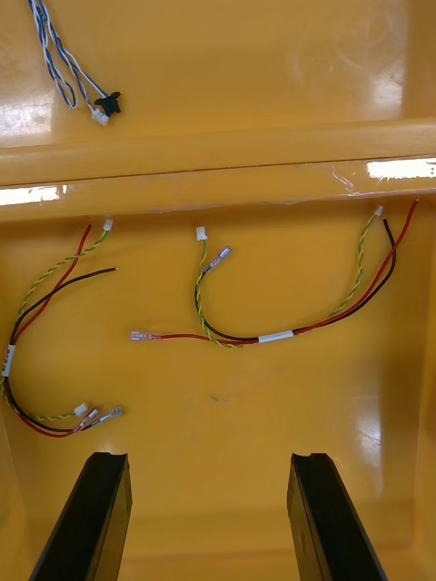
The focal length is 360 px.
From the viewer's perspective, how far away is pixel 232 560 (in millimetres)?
282

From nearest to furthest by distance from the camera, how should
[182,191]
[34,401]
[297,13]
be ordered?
[182,191] < [297,13] < [34,401]

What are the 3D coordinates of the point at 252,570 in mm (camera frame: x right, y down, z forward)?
(33, 220, 278)

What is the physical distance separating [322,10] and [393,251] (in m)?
0.144

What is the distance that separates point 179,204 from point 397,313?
16.8 centimetres

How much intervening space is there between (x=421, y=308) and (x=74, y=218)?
22.0cm

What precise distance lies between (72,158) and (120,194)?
0.026 metres

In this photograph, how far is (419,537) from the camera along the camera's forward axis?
0.900 ft

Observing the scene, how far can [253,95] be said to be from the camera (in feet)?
0.675

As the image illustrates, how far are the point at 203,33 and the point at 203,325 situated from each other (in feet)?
0.559

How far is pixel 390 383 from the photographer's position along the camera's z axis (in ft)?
0.821

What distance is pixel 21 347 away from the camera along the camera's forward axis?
0.789 feet

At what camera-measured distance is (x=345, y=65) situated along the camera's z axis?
0.203 metres

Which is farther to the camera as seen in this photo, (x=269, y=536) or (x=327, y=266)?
(x=269, y=536)

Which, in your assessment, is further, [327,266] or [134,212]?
[327,266]

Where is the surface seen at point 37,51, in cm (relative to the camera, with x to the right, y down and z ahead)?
(-9.7, -13.4, 19.9)

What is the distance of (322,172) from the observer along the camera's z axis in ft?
0.512

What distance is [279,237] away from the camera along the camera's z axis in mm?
226

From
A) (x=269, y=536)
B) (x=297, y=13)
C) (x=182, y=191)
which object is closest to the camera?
(x=182, y=191)

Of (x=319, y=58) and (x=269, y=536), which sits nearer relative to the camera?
(x=319, y=58)

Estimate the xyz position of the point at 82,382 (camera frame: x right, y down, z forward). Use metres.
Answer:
(-0.088, 0.064, 0.247)

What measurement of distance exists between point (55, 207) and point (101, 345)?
4.33 inches

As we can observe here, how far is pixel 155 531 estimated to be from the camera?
0.912 feet
